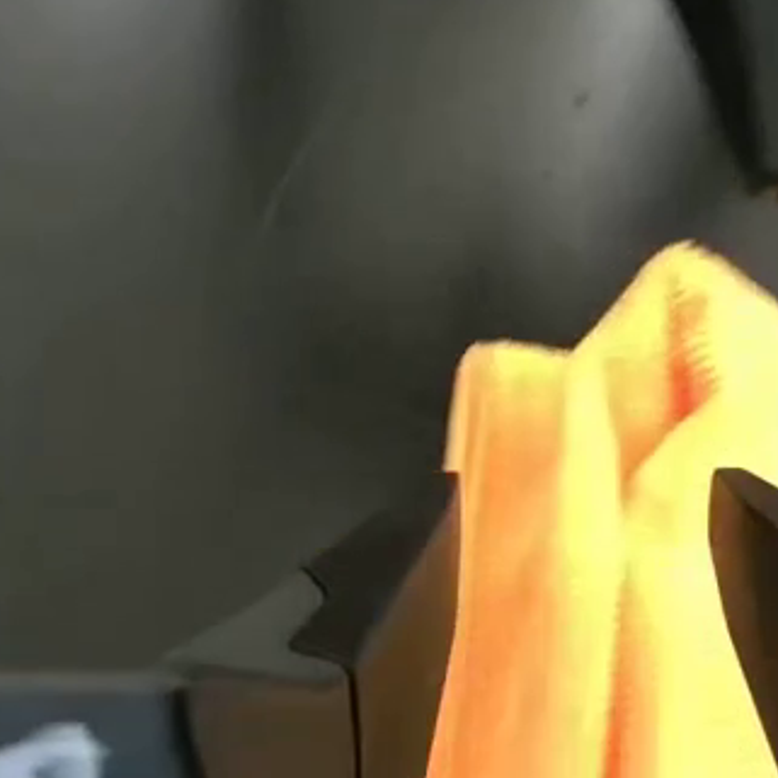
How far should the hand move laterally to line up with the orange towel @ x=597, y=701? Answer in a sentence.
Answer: I need to move sideways to line up with the orange towel, and the move is 0.5 centimetres right.
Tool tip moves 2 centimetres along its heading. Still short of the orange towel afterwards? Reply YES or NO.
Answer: NO
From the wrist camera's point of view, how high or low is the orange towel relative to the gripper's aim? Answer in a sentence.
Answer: The vertical component of the orange towel's offset from the gripper axis, in the wrist image, is 4.5 centimetres down.
